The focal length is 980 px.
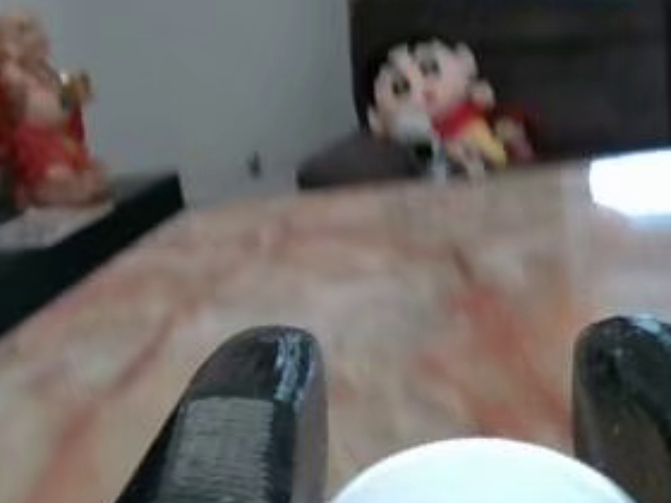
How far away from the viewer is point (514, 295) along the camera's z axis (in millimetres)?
665

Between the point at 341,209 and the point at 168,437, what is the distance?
0.926 meters

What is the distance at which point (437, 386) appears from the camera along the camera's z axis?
53.5 cm

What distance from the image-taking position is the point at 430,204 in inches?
37.86

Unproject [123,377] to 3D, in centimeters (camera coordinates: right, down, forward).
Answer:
(-13.7, 8.2, 63.6)

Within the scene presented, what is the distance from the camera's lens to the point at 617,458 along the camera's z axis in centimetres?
8.3

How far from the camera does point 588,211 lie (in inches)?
33.44

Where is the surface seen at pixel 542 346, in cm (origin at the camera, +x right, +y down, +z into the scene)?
(12.3, 5.6, 57.0)

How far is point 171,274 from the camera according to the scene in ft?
2.844

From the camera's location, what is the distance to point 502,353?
56.7cm

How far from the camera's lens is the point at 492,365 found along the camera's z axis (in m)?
0.553

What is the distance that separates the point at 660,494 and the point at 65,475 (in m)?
0.479

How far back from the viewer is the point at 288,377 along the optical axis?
0.080m

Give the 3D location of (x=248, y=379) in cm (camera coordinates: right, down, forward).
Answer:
(-0.7, 1.0, 7.9)
